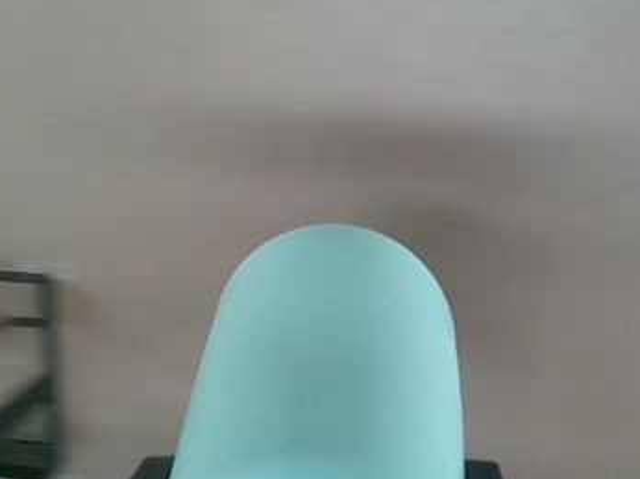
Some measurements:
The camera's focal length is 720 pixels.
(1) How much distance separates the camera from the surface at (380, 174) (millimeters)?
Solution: Approx. 382mm.
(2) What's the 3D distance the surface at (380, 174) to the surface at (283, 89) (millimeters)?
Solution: Approx. 68mm.
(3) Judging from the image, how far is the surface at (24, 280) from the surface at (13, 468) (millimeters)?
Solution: Approx. 124mm.
